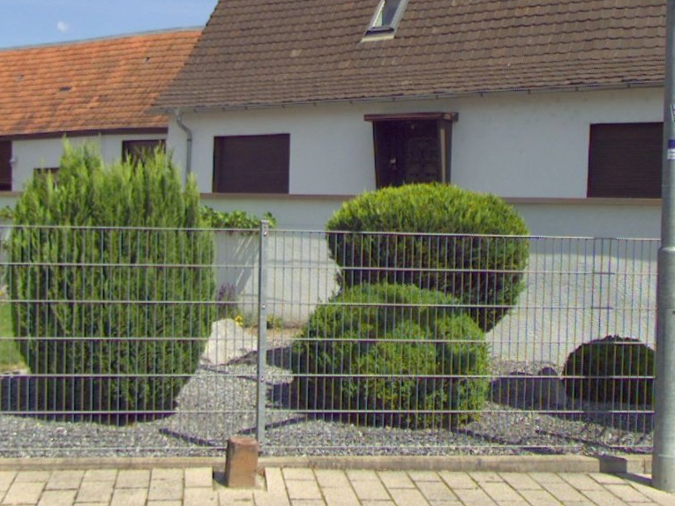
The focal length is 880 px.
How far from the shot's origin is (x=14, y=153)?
23203 mm

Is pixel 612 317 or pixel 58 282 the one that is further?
pixel 612 317

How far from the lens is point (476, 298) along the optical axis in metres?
7.20

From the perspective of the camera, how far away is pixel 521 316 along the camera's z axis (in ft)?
29.0

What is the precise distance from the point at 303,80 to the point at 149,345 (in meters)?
11.0

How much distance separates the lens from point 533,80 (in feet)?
43.7

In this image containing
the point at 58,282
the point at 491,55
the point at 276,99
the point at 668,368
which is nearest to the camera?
the point at 58,282

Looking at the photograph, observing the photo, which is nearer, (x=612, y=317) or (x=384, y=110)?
(x=612, y=317)

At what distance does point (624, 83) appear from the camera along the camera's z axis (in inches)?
506

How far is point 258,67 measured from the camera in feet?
55.3

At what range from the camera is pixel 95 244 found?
5.51 meters

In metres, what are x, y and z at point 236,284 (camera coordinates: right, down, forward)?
(-1.22, 0.36, 10.43)

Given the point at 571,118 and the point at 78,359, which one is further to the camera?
the point at 571,118

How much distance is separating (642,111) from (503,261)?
268 inches

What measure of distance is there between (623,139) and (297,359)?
8.22 m

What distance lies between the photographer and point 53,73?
958 inches

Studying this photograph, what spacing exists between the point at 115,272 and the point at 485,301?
3217 millimetres

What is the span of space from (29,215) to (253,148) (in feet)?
36.1

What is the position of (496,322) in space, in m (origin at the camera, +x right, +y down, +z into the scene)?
(1.36, 0.57, 7.69)

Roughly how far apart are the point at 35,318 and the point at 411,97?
9989mm

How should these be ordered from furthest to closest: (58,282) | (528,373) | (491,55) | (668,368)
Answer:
(491,55), (528,373), (668,368), (58,282)

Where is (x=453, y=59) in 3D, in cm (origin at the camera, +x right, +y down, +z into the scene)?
(192, -311, 1468)

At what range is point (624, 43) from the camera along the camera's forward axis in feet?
43.6
